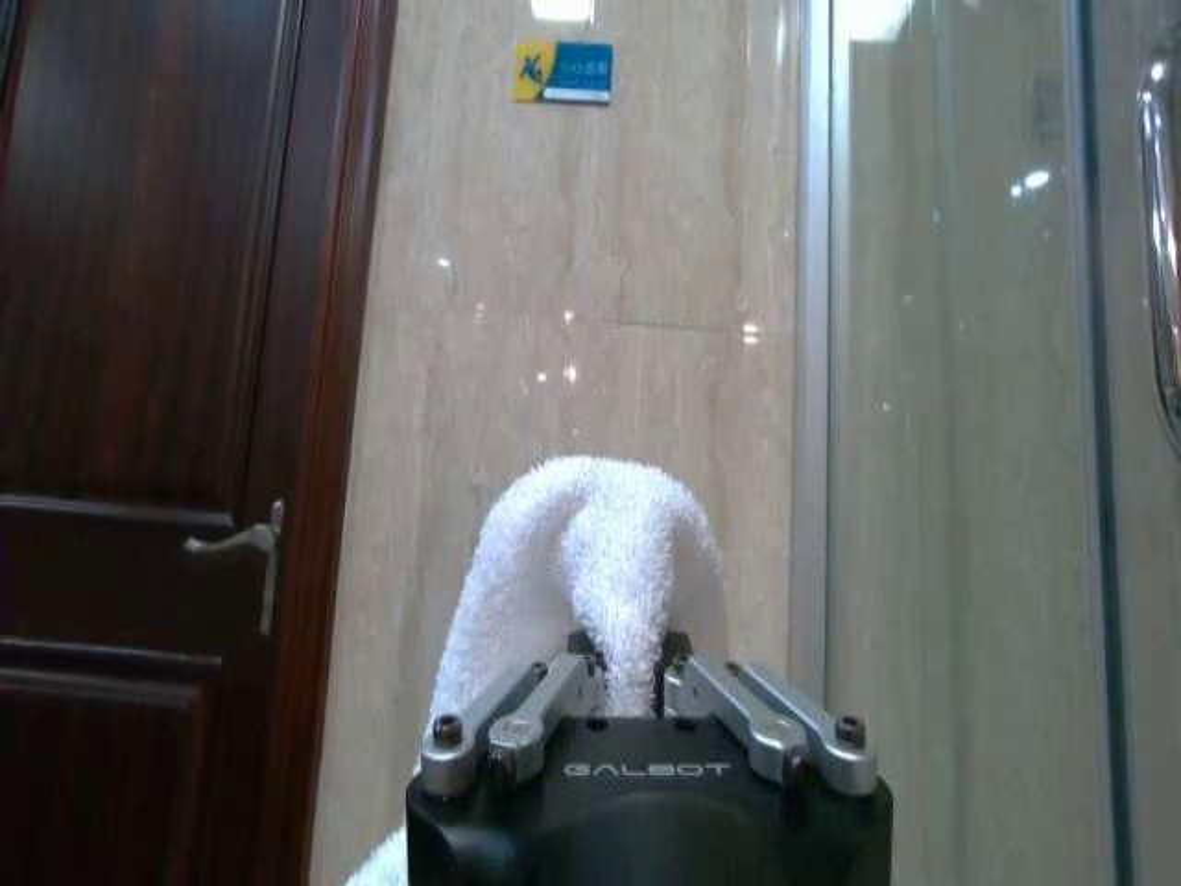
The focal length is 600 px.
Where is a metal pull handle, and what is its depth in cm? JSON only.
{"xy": [261, 536], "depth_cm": 75.4}
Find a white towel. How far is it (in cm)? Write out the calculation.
Pixel: (596, 545)
Opposite edges: (464, 588), (721, 585)
Apparent span = sqrt((721 - 464)^2 + (588 - 585)^2) = 257 px
Real span: about 9.4 cm
Distance from the camera = focal length * real span / apparent span = 600 * 9.4 / 257 = 21.9 cm
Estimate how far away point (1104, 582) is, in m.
0.272
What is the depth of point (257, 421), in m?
0.792
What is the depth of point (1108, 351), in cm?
28.0
